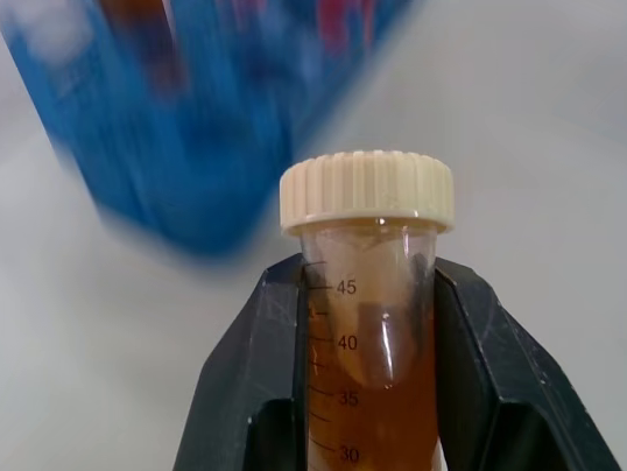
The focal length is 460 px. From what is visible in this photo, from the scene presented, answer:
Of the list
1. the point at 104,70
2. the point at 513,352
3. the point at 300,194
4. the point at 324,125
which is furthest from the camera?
the point at 324,125

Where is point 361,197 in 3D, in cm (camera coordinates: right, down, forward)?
(0.8, -0.7, 8.0)

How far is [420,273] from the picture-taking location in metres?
0.085

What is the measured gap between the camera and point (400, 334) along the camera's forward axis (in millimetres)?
82

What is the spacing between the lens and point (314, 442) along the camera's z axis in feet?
0.288

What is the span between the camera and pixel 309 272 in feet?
0.295

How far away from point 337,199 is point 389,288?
0.73 inches

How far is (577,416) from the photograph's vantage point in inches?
2.36

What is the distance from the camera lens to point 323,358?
0.086 metres

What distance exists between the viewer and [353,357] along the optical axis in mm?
83

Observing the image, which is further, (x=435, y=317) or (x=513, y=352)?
(x=435, y=317)

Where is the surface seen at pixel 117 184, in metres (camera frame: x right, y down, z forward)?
(-0.073, -0.019, 0.171)

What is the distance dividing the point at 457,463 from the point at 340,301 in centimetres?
3.3

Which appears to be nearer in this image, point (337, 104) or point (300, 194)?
point (300, 194)

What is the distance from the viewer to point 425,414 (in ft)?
0.274

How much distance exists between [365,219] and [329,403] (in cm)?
3.5

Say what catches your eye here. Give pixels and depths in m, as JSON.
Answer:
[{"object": "amber test tube", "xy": [370, 373], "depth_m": 0.082}]

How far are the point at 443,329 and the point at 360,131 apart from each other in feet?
0.493
